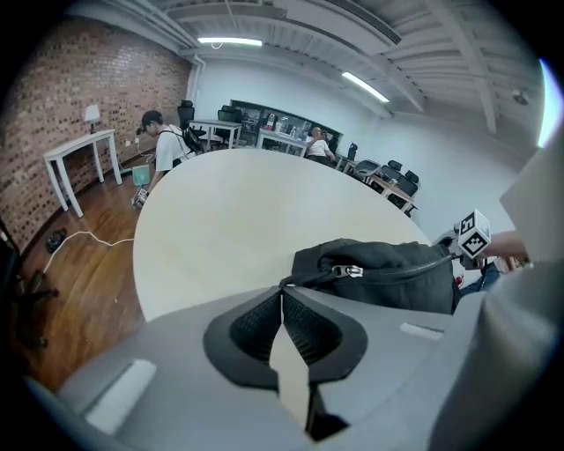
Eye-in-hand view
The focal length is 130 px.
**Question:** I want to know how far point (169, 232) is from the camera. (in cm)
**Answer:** 14.6 cm.

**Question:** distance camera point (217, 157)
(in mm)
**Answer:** 375 mm.

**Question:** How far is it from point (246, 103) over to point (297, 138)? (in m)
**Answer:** 2.469 m.

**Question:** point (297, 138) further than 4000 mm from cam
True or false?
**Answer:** False.

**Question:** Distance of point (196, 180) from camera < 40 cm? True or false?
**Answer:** True.

